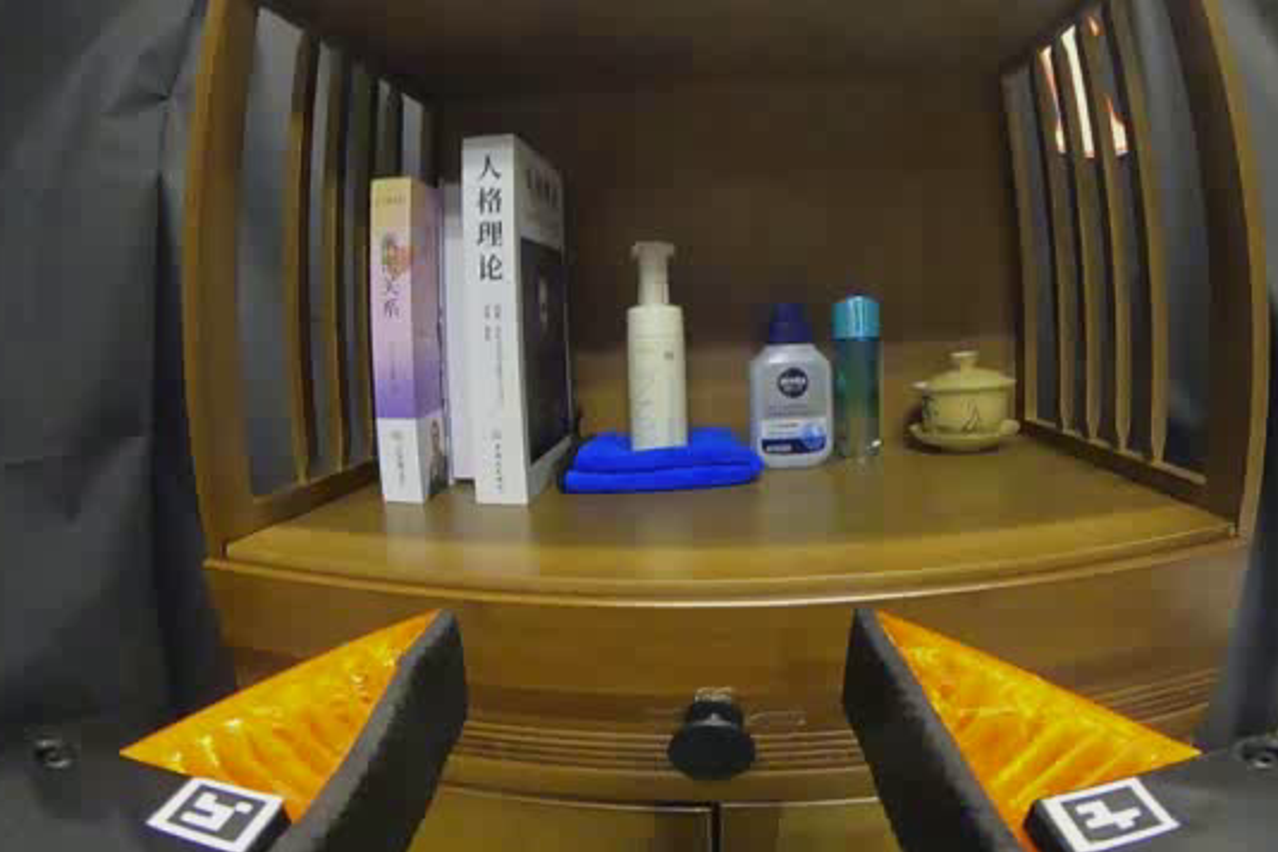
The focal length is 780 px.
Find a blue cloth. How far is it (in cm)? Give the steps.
Pixel: (713, 459)
Edge pixels: (570, 465), (756, 455)
Span in pixels = √((756 − 570)² + (465 − 455)²) = 186 px
Physical span ≈ 12.6 cm
Distance = focal length × physical span / span in pixels = 780 × 12.6 / 186 = 52.8 cm
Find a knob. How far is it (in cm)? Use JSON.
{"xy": [713, 752], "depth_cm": 28.0}
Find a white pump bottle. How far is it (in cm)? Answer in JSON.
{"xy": [648, 323], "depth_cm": 58.0}
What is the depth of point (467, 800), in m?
0.323
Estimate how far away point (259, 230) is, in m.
0.806
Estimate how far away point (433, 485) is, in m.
0.495
